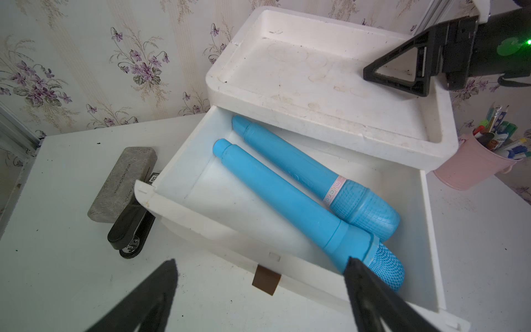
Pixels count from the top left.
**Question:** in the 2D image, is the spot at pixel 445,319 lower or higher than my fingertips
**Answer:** Lower

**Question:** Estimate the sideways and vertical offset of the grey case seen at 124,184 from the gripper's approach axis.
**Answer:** Left: 275 mm, down: 114 mm

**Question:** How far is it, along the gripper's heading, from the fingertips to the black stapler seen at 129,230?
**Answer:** 162 mm

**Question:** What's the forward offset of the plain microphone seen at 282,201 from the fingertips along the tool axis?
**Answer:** 98 mm

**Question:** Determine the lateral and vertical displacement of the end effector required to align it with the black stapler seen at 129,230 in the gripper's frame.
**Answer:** Left: 216 mm, down: 138 mm

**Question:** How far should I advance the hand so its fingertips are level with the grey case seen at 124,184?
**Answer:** 252 mm

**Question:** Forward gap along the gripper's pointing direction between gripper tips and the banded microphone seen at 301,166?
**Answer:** 132 mm

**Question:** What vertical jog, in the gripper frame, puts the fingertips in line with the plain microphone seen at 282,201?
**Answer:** Down: 36 mm

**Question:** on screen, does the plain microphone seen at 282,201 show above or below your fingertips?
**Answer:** Above

